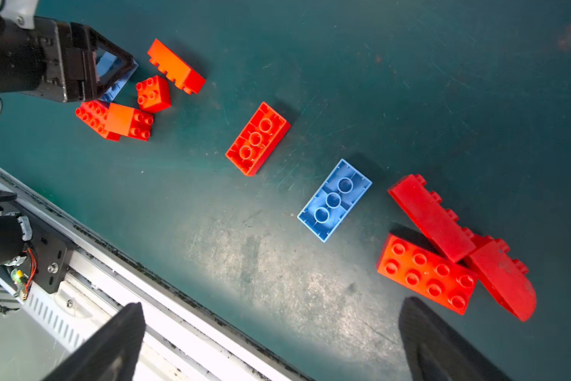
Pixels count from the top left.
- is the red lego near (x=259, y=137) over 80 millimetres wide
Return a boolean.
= false
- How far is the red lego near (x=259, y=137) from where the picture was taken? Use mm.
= 266
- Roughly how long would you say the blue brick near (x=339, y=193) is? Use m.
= 0.06
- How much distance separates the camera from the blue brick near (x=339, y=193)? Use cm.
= 24
